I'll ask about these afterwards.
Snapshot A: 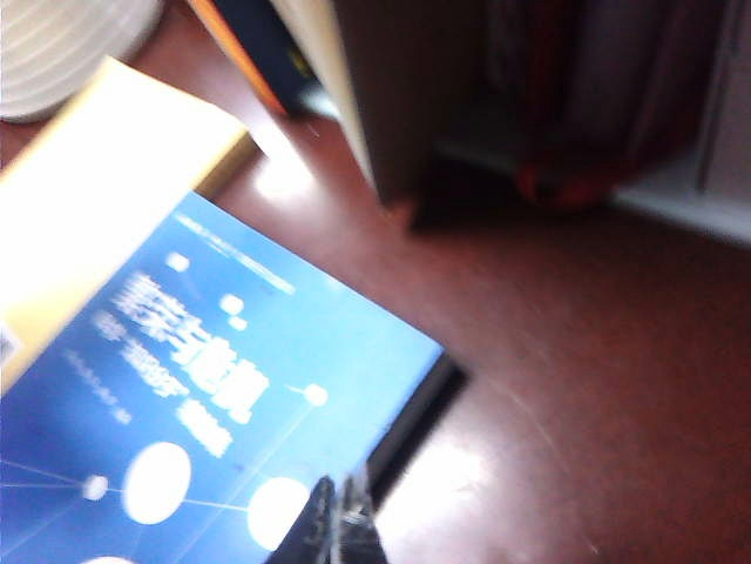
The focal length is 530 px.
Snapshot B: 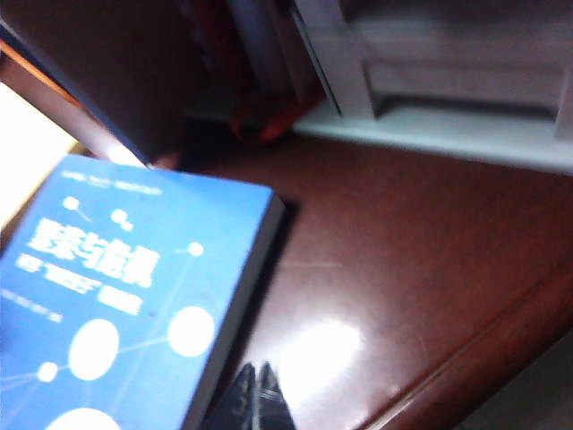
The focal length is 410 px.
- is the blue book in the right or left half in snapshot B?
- Left.
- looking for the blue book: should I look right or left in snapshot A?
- Left.
